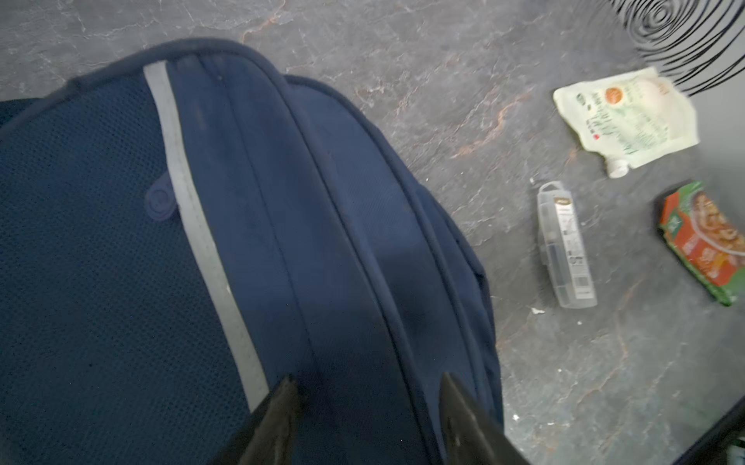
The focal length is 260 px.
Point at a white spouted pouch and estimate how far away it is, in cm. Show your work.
Position in the image: (629, 115)
Opposite edges: (612, 76), (648, 161)
Apparent span = sqrt((648 - 612)^2 + (161 - 76)^2) = 92 px
True span ≈ 13.4 cm
Depth = focal length * true span / apparent span = 260 * 13.4 / 92 = 37.9 cm
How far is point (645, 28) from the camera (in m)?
0.48
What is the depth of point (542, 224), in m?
0.31
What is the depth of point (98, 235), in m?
0.11
